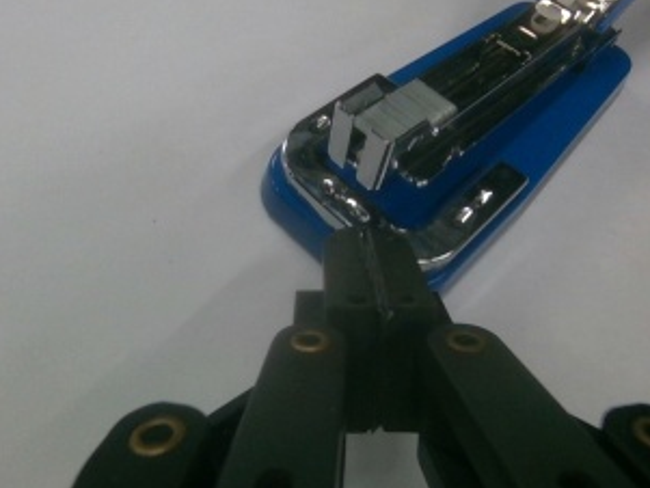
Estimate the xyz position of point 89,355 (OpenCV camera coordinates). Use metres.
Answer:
(-0.053, 0.025, 0.104)

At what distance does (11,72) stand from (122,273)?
84 millimetres

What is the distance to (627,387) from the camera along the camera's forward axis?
11.3cm

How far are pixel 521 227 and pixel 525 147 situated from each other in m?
0.023

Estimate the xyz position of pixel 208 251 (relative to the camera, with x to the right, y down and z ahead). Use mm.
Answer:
(-30, 2, 120)

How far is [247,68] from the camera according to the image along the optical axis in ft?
0.510

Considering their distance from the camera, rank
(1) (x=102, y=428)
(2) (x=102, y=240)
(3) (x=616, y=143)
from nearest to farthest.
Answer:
1. (1) (x=102, y=428)
2. (2) (x=102, y=240)
3. (3) (x=616, y=143)

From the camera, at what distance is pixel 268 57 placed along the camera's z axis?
6.28 inches

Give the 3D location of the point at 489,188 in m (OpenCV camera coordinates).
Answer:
(0.041, -0.014, 0.118)

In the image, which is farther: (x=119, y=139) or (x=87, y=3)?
(x=87, y=3)

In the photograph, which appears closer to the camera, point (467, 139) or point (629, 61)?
point (467, 139)

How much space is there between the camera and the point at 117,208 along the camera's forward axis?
0.123 metres

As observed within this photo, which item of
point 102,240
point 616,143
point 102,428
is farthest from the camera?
point 616,143

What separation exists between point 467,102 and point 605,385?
7.5 centimetres

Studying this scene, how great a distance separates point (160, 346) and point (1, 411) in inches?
1.34

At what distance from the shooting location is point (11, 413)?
9.6 cm

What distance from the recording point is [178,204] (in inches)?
4.96

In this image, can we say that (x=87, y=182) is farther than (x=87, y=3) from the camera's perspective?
No

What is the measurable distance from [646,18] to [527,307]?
15.6cm

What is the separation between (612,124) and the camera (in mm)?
159

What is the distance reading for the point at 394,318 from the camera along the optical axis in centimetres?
7.4

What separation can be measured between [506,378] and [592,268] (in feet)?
0.275

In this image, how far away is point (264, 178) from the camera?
128 mm
